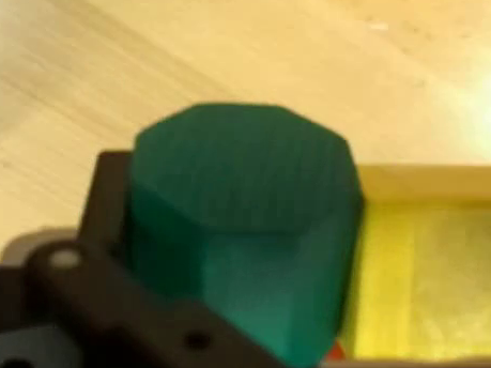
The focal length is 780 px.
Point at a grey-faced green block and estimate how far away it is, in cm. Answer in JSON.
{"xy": [244, 187], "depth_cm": 13.4}
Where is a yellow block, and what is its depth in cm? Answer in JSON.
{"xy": [477, 241], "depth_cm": 13.4}
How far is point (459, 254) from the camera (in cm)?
13.5
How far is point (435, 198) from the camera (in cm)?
13.4
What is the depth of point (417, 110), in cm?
26.9
